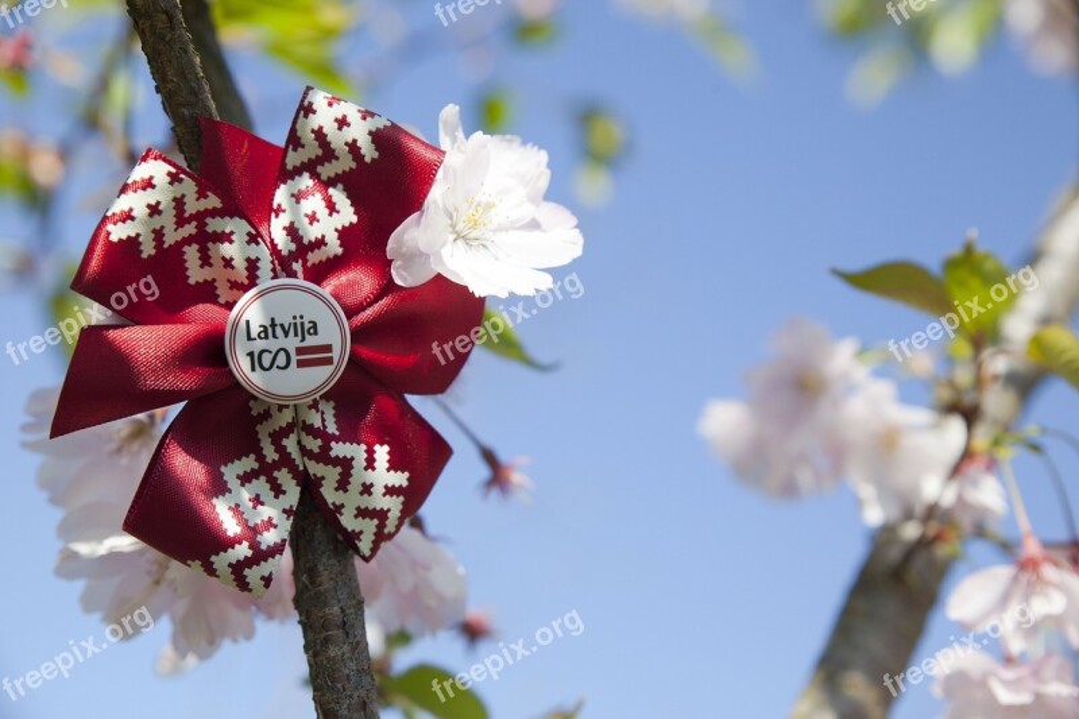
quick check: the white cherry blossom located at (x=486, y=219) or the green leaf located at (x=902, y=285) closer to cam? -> The white cherry blossom
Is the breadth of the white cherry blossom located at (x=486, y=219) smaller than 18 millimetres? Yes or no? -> No
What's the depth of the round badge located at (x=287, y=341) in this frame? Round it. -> 30 centimetres
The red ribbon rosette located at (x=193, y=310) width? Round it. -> 8 centimetres
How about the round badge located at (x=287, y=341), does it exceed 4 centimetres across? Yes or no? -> No
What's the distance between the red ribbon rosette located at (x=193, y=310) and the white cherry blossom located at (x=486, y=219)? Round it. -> 6 centimetres
